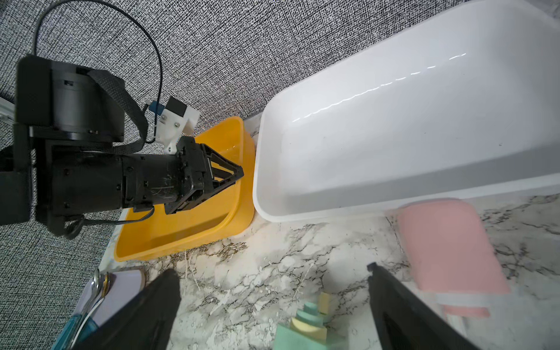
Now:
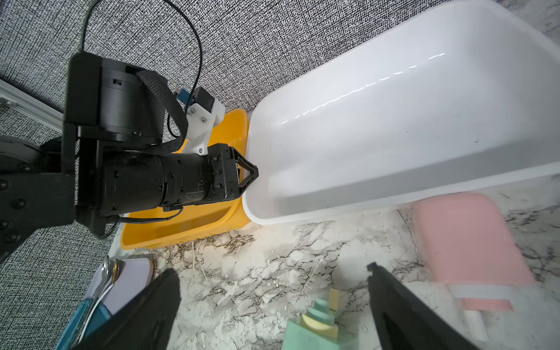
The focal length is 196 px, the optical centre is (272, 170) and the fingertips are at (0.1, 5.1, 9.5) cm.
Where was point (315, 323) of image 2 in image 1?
[304, 326]
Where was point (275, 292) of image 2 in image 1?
[267, 299]
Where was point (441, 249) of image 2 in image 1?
[423, 256]
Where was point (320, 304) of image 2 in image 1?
[309, 307]
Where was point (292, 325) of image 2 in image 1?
[282, 329]
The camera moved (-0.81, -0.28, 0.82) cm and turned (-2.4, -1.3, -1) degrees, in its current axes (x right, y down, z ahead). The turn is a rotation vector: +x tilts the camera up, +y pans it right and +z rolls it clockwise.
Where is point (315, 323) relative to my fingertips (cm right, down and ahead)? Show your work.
In image 1: (304, 326)
Lens distortion: small
Without the rotation = (304, 326) rotated by (2.4, 1.3, 1) degrees = (305, 314)
Parallax in x = 305 − 315 = -10 px
Pixels from centre = 305 − 272 = 33 px
Depth = (focal length × move right − pixels from centre × move ahead) ÷ parallax = (196 × (-0.81) − 33 × 0.82) ÷ (-10) = (-158.76 − 27.06) ÷ (-10) = -185.82 ÷ (-10) = 18.6 cm
Right of the camera ≈ 4.1 cm
Down from the camera ≈ 13.6 cm
From the fingertips = (right, down, depth) − fingertips = (4.1, 13.6, 18.6) − (0.1, 5.1, 9.5) = (4.0, 8.5, 9.1) cm
If I closed now, would that point be between the fingertips? no
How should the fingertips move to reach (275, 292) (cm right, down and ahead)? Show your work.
In image 1: (267, 299)
Lens distortion: small
Without the rotation = (267, 299) rotated by (2.4, 1.3, 1) degrees = (269, 287)
Parallax in x = 269 − 275 = -6 px, too small to triangulate
Estimated depth ≈ 28.6 cm
Right of the camera ≈ 0.4 cm
Down from the camera ≈ 16.7 cm
From the fingertips = (right, down, depth) − fingertips = (0.4, 16.7, 28.6) − (0.1, 5.1, 9.5) = (0.3, 11.6, 19.1) cm
If I closed now, would that point be between the fingertips? no
